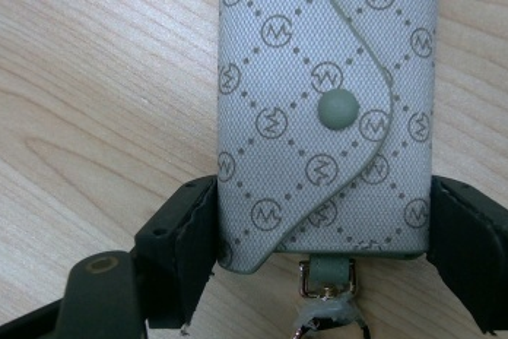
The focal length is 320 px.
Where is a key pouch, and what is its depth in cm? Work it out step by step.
Pixel: (324, 124)
Endpoints: (219, 136), (429, 136)
Apparent size = 429 − 219 = 210 px
True size ≈ 5.1 cm
Distance from the camera = focal length × true size / apparent size = 320 × 5.1 / 210 = 7.8 cm
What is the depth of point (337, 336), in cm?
10.9
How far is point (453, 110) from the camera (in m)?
0.11
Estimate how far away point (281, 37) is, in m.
0.07
